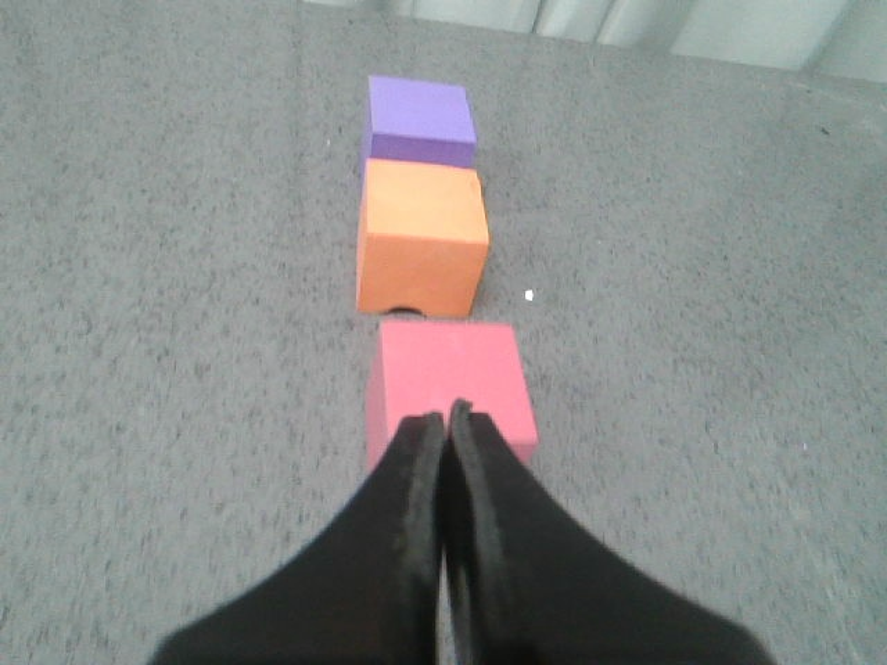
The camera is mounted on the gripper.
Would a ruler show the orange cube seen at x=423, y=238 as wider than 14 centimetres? no
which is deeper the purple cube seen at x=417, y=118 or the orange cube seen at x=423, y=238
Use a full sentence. In this photo, of the purple cube seen at x=417, y=118 and the orange cube seen at x=423, y=238, the more distant one is the purple cube.
